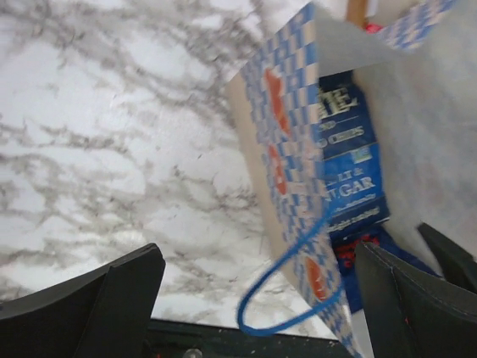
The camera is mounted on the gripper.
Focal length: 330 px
Q: Seen through the front of a slide of this image, which side holds the paper bag @ (x=432, y=75), left or right? Answer in JSON.
A: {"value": "right"}
Q: Moving the dark blue packet @ (x=349, y=144) away from the photo's centre by pushing: which side is the pusher on, left or right? Answer in JSON.
A: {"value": "left"}
